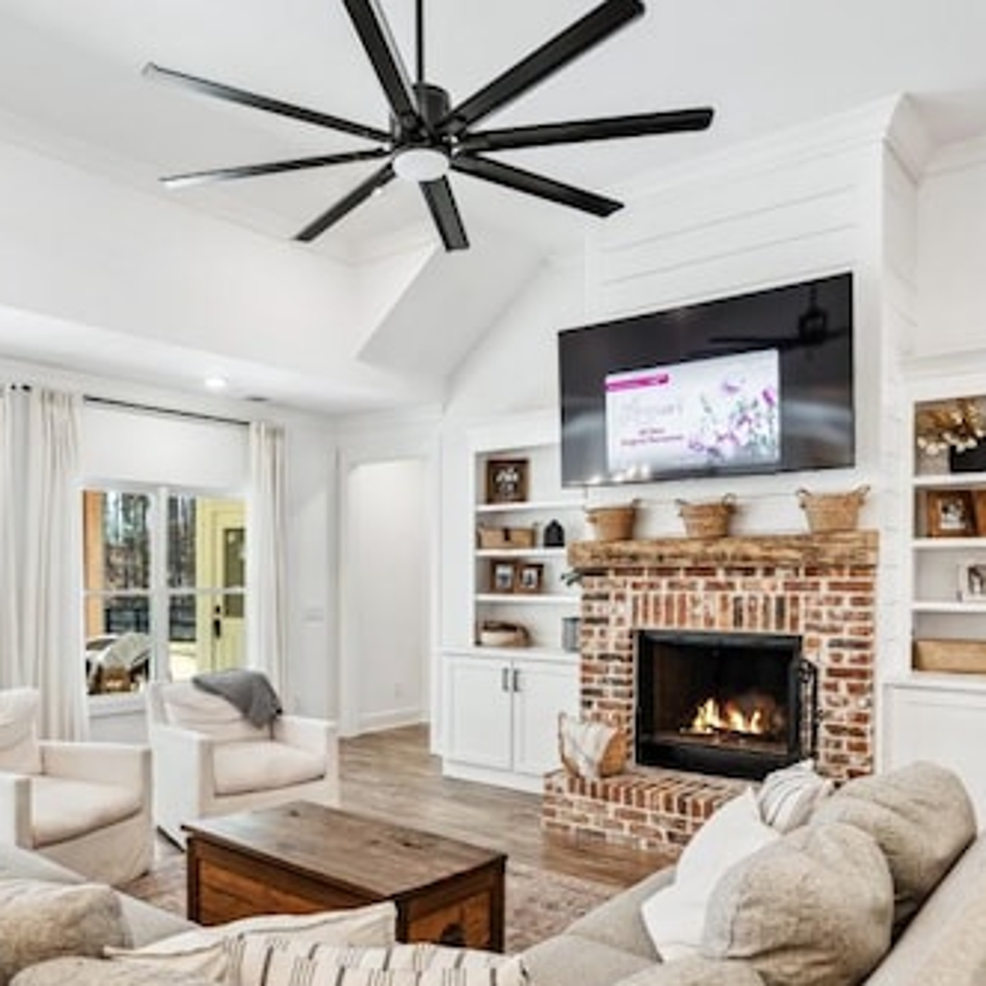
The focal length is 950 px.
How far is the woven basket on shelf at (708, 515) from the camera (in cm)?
465.6
